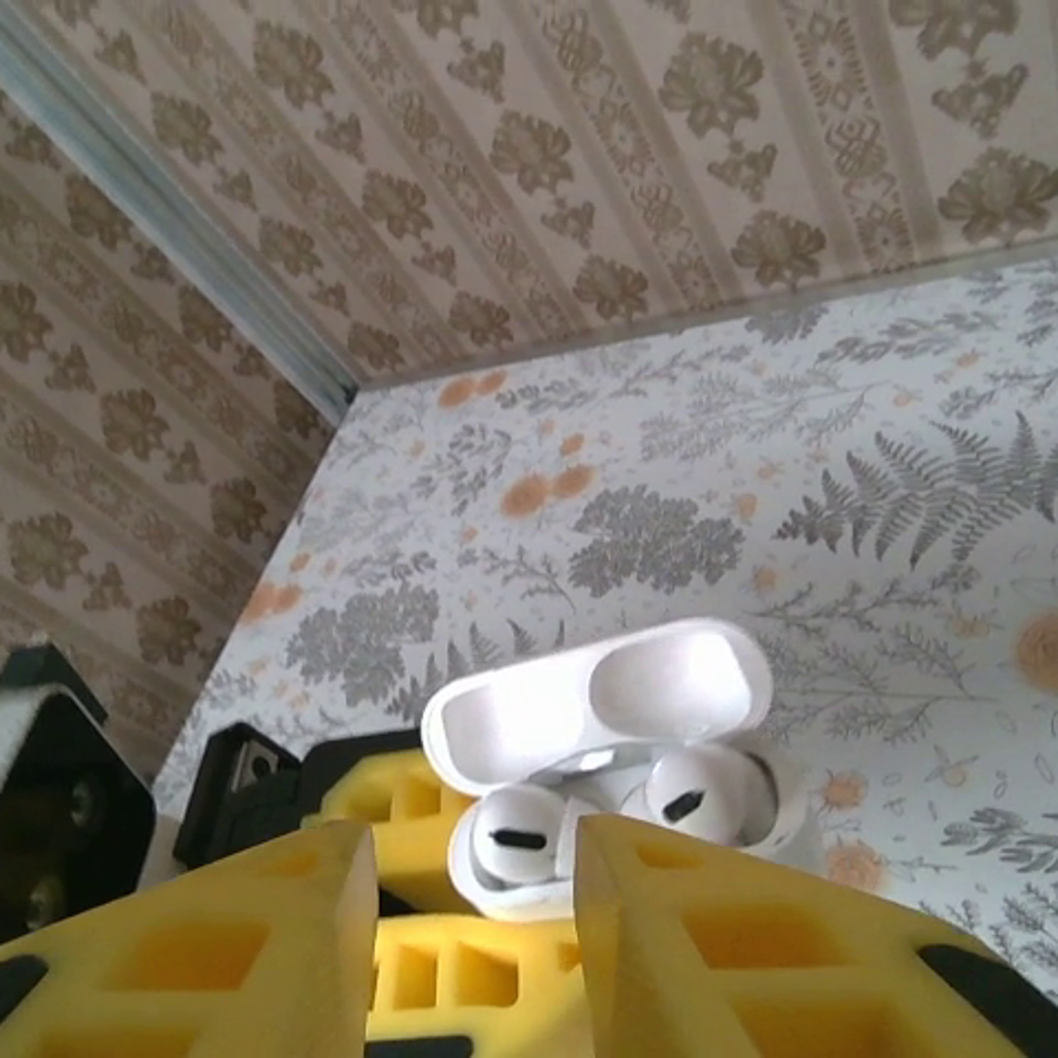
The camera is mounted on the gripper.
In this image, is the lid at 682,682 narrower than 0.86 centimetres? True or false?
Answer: False.
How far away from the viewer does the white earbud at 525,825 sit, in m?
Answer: The camera is 0.14 metres from the white earbud at 525,825.
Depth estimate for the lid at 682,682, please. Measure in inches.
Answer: It's 6 inches away.
